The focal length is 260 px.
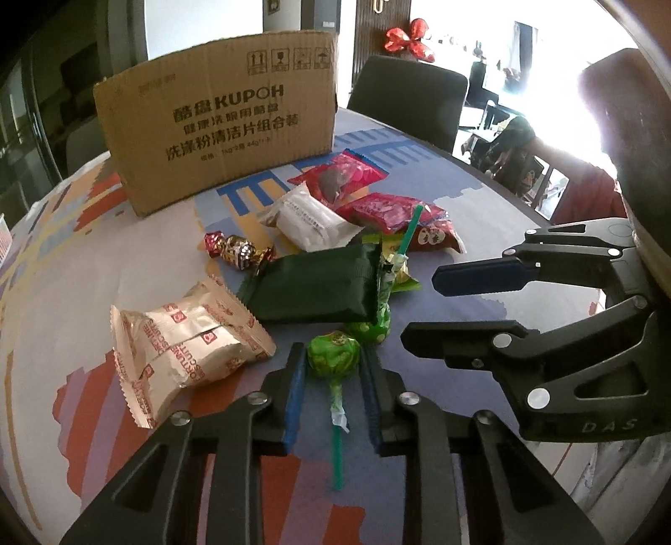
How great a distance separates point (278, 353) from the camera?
5.19 inches

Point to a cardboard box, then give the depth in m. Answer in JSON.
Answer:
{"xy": [218, 126], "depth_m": 0.182}

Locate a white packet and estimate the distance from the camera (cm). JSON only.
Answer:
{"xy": [310, 218], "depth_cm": 16.1}

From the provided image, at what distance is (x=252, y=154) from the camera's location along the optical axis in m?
0.225

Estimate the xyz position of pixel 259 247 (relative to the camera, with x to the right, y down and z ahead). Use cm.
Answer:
(-5.3, -2.7, 18.0)

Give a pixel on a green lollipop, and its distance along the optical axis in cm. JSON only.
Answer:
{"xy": [334, 356], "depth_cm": 11.0}

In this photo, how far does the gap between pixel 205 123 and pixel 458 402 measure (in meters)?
0.278

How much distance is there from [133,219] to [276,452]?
0.868 ft

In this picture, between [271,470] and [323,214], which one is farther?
[323,214]

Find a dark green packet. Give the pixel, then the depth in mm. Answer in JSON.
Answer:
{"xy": [315, 285], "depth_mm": 131}

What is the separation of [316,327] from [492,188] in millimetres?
276

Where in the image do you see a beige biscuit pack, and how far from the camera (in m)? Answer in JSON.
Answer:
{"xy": [189, 344], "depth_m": 0.100}

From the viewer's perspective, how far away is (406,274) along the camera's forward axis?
0.151m

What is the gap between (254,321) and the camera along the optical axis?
0.430 feet

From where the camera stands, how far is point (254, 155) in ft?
0.746

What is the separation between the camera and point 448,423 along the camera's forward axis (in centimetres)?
6.8

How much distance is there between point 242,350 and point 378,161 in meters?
0.253

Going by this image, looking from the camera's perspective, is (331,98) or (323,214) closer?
(323,214)

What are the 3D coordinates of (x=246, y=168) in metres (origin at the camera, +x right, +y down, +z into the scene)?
(-0.088, -0.119, 0.234)

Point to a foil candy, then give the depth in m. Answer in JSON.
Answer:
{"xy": [237, 250], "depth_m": 0.155}

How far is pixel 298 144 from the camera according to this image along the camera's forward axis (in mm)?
243

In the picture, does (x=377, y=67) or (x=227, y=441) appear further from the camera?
(x=377, y=67)

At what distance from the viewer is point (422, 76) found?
523mm
